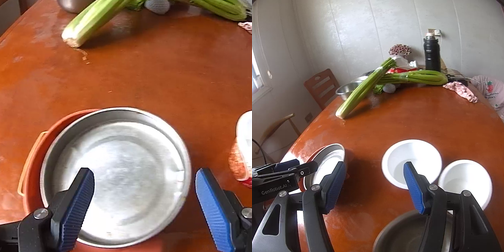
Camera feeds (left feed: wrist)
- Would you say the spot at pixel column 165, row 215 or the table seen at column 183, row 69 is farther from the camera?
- the table seen at column 183, row 69
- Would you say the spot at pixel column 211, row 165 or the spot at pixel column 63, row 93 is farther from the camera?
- the spot at pixel column 63, row 93
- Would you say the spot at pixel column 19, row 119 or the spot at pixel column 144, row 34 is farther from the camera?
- the spot at pixel column 144, row 34
